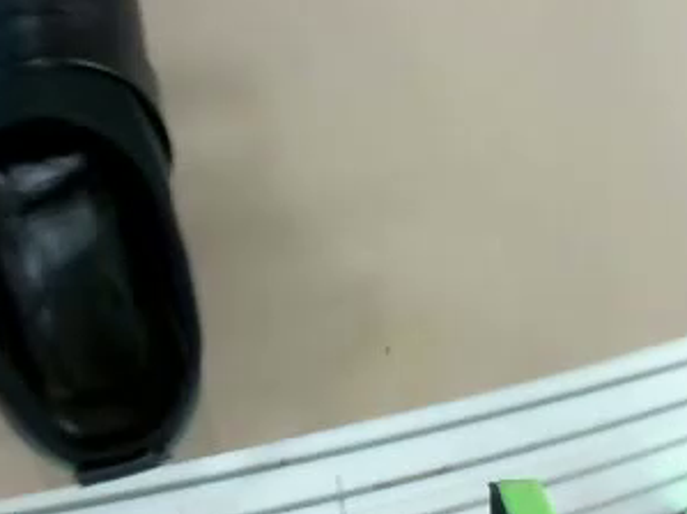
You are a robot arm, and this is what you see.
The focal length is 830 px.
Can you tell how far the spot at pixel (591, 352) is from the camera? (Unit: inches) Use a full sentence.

Relative to the camera, the spot at pixel (591, 352) sits at a depth of 14.8 in.

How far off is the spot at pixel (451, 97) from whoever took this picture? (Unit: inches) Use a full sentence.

The scene depth at the spot at pixel (451, 97) is 13.4 in.

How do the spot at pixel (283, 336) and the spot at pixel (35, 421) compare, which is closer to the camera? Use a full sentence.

Between the spot at pixel (283, 336) and the spot at pixel (35, 421), the one that comes first in depth is the spot at pixel (35, 421).

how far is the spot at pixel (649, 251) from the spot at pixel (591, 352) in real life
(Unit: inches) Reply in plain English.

Straight-line distance, the spot at pixel (591, 352) to the spot at pixel (649, 251): 2.2 in.

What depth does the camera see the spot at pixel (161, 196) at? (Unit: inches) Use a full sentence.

The spot at pixel (161, 196) is at a depth of 8.6 in.

